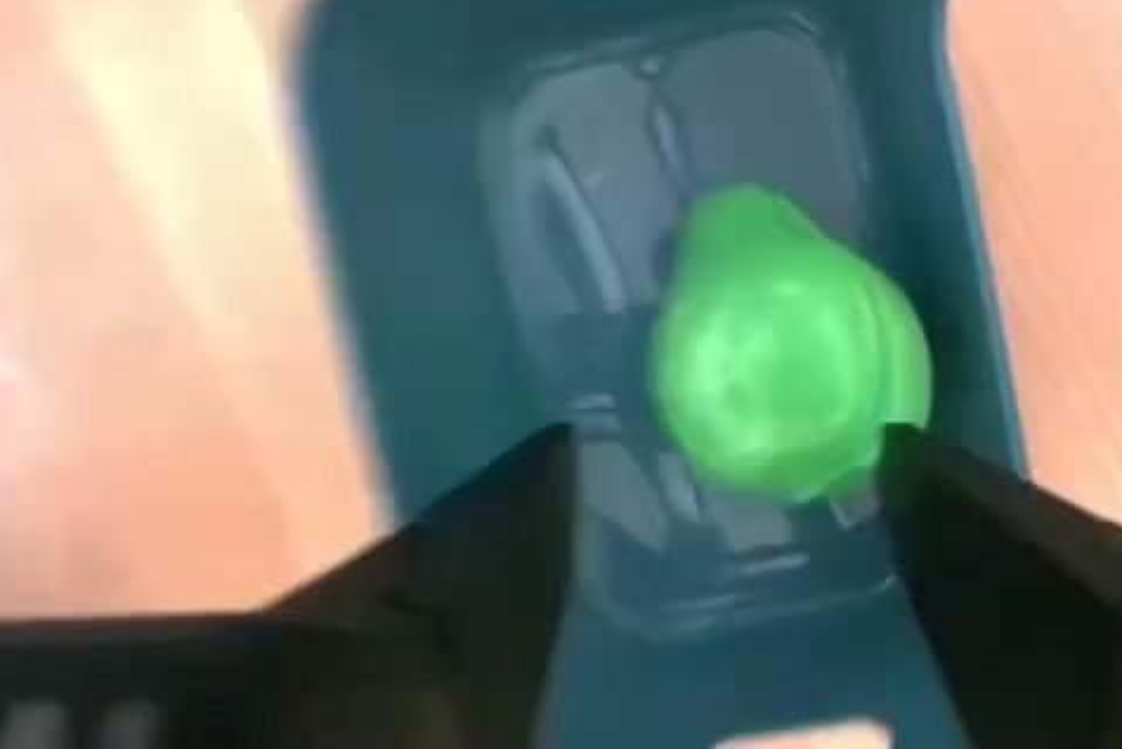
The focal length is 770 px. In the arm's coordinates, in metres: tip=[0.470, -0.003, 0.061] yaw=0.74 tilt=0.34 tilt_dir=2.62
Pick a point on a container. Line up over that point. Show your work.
Container: pixel (546, 90)
Going straight down, the gripper lands at: (737, 454)
Error right in the image ~ -0.041 m
Error up in the image ~ 0.069 m
Image right, in the arm's axes = (cos(yaw), sin(yaw)) = (cos(0.74), sin(0.74)) = (0.738, 0.674)
Image up, in the arm's axes = (-sin(yaw), cos(yaw)) = (-0.674, 0.738)
Move = error right * image right + error up * image up = -0.041 * (0.738, 0.674) + 0.069 * (-0.674, 0.738) = (-0.077, 0.023) m
New position = tip + move = (0.470, -0.003) + (-0.077, 0.023) = (0.393, 0.020) m
Length of the move = sqrt((-0.077)**2 + 0.023**2) = 0.080 m
Lined up before moving (within 0.02 m)? 0.080 >= 0.02, so no
